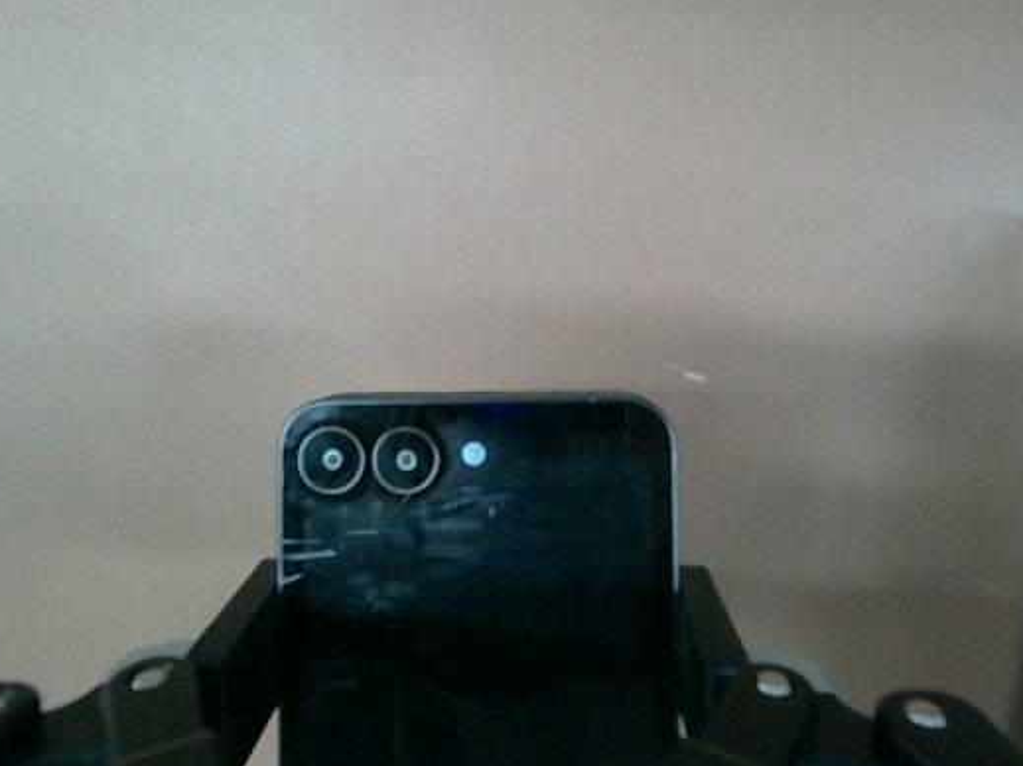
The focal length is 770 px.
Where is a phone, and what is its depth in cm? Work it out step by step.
Location: (477, 544)
Edges: (280, 589), (677, 589)
Apparent size = 677 − 280 = 397 px
Physical size ≈ 7.2 cm
Depth = focal length × physical size / apparent size = 770 × 7.2 / 397 = 14.0 cm
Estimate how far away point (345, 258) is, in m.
0.28
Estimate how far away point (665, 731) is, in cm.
13.6
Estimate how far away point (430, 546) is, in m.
0.14
